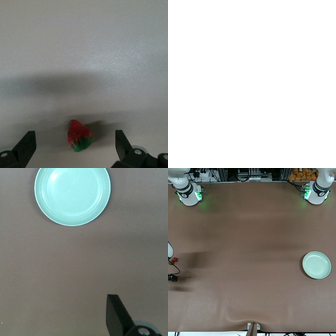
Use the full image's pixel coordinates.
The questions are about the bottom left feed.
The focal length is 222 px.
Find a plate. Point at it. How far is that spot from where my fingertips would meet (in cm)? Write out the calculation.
Where the fingertips would meet: pixel (42, 306), depth ≈ 16.4 cm
Plate: pixel (43, 198), depth ≈ 59.5 cm
Ahead = object depth - fingertip depth = 59.5 - 16.4 = 43.1 cm
Right of the fingertips ≈ -2.3 cm
Down from the fingertips ≈ -12.9 cm
Straight-line distance = sqrt(ahead^2 + right^2 + down^2) = sqrt(43.1^2 + (-2.3)^2 + (-12.9)^2) = 45.0 cm
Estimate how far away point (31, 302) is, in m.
0.676
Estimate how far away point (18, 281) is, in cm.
66.3
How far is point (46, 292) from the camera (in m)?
0.667
